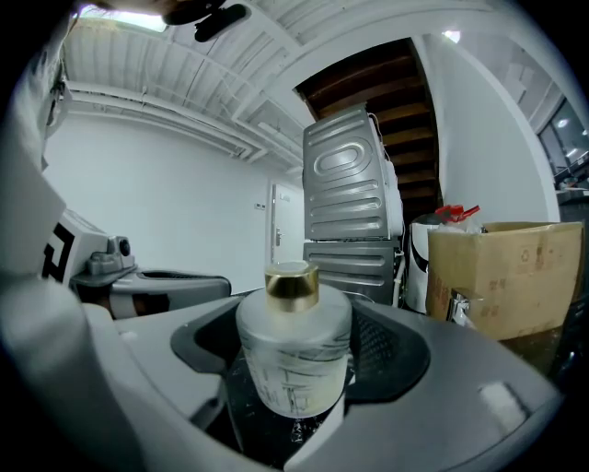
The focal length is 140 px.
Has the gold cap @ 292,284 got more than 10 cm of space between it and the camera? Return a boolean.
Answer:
false
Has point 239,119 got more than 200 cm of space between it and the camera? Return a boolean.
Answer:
false
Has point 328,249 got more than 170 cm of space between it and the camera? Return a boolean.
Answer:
false
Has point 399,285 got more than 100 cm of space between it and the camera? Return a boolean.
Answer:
false
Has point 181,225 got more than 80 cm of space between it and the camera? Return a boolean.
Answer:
true
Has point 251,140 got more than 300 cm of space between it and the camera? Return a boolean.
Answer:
false
